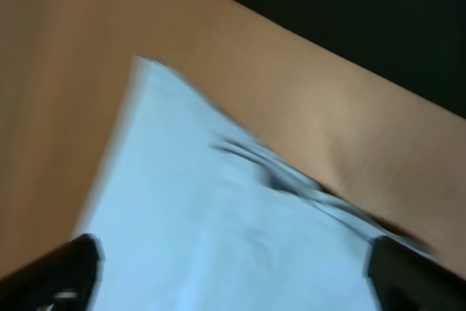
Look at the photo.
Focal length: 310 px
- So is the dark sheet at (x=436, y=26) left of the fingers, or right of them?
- right
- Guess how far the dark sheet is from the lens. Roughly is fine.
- 211 mm
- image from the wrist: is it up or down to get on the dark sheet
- up
